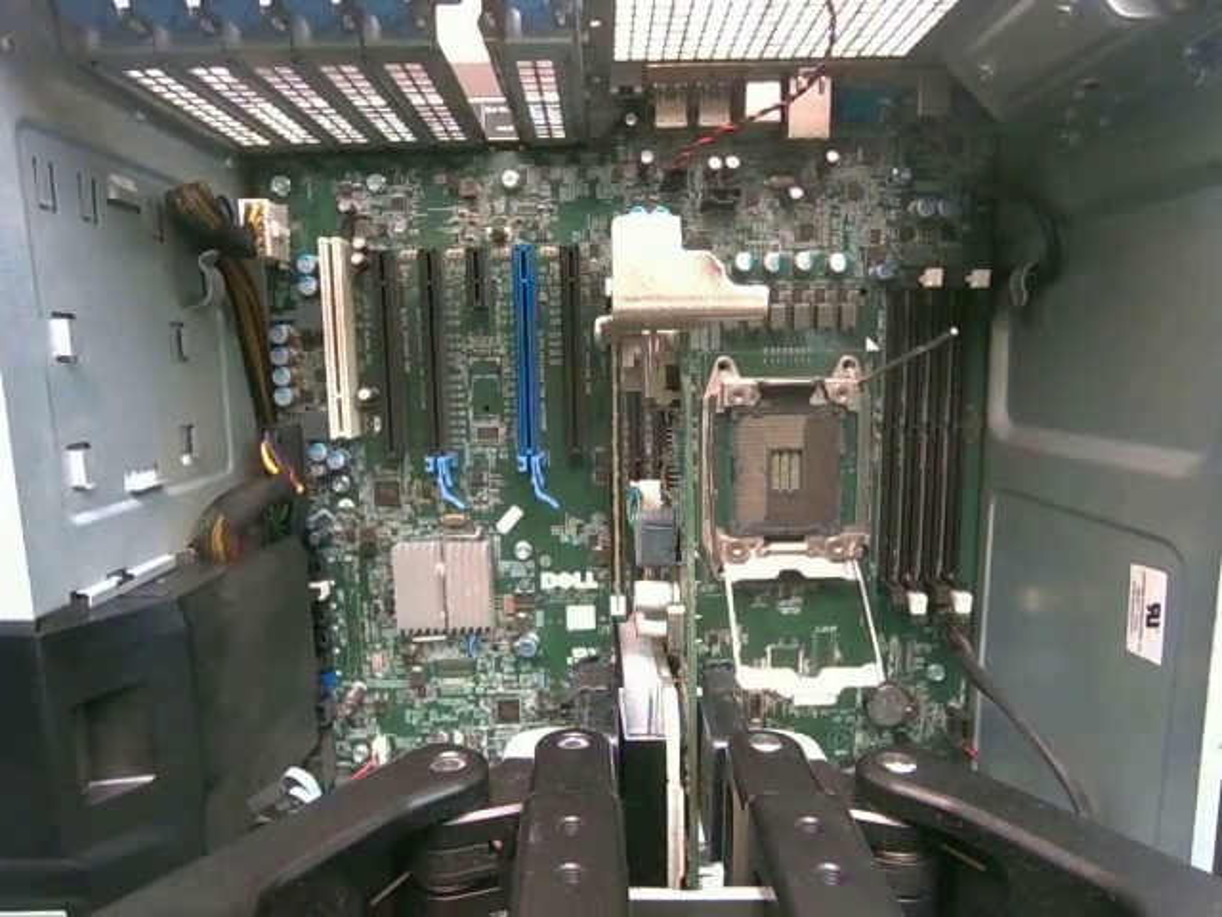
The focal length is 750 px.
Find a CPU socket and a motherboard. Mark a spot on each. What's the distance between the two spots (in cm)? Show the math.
CPU socket: at (783, 440), depth ≈ 33.9 cm
Motherboard: at (562, 459), depth ≈ 34.1 cm
Difference across the image ≈ 10.0 cm
Depth difference = 34.1 − 33.9 = 0.2 cm
Straight-line distance = √(difference across the image² + depth difference²) = √(10.0² + 0.2²) = 10.0 cm
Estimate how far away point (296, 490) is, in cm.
29.5
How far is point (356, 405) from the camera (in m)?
0.331
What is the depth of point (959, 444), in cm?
34.0
